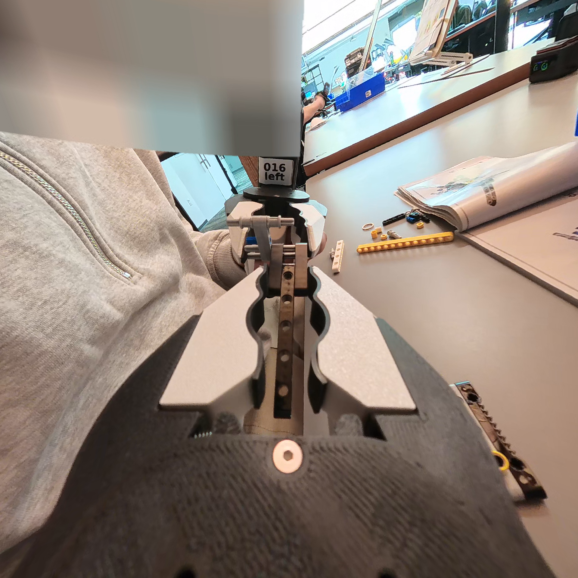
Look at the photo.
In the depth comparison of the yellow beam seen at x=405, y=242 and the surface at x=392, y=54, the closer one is the yellow beam seen at x=405, y=242.
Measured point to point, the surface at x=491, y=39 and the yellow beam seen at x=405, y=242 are 466 centimetres apart.
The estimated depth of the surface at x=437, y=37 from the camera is 87 centimetres.
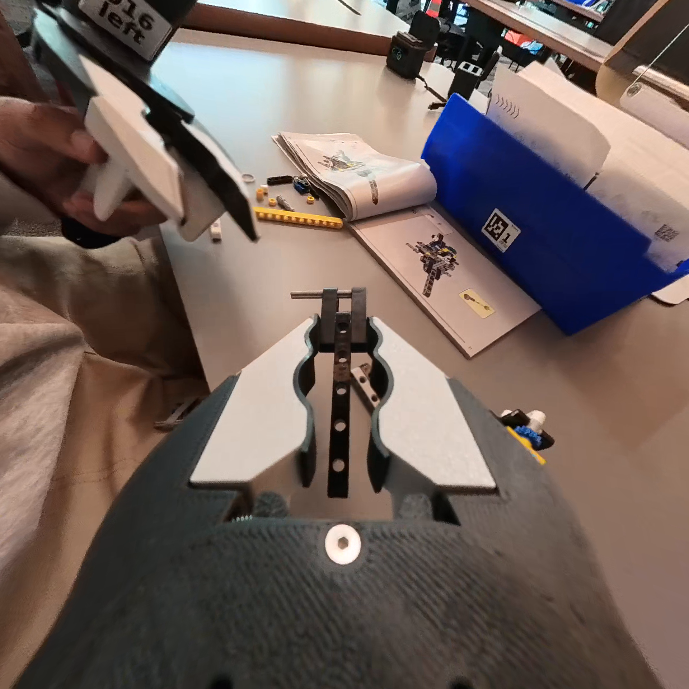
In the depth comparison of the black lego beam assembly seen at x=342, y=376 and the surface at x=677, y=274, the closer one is the black lego beam assembly seen at x=342, y=376.
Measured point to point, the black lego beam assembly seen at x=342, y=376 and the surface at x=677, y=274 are 26 centimetres apart.
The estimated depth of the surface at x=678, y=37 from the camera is 31 centimetres.
